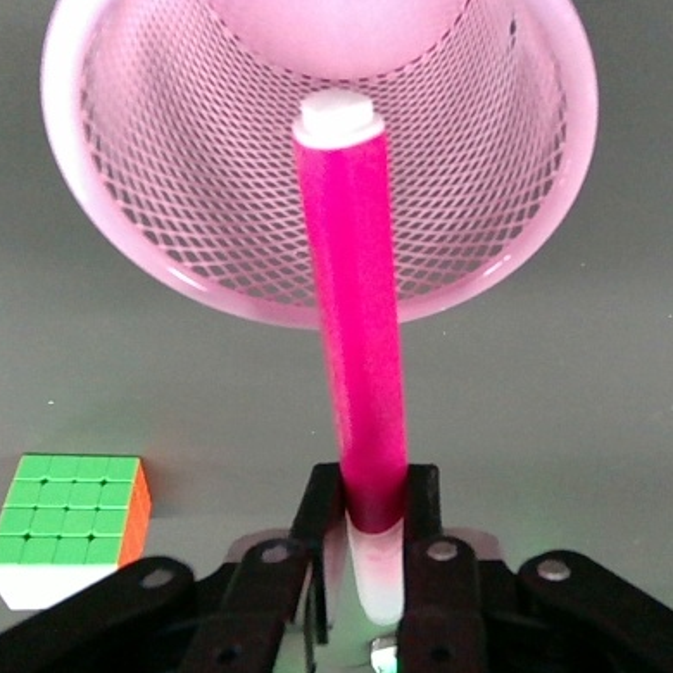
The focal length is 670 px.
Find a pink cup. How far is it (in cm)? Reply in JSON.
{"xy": [173, 237], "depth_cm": 13.1}
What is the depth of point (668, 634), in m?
0.09
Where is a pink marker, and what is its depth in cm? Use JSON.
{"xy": [352, 306], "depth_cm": 11.3}
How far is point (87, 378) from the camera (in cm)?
30.8
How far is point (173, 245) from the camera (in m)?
0.13
